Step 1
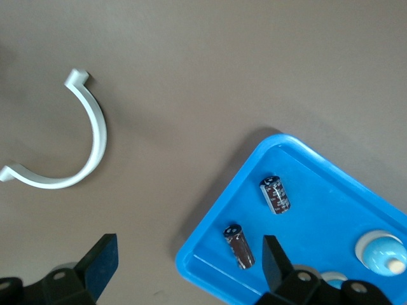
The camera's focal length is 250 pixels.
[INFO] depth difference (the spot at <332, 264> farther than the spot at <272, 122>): 5.1 cm
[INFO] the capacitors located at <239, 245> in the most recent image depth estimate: 35.8 cm
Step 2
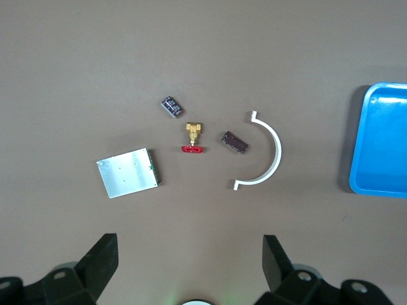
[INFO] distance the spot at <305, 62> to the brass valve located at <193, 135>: 31.4 cm
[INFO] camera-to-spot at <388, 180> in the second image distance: 61.1 cm
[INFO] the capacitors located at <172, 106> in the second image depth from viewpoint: 58.2 cm
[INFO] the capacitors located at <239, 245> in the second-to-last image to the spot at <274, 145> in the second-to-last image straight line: 15.5 cm
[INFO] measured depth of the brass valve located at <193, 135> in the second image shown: 58.9 cm
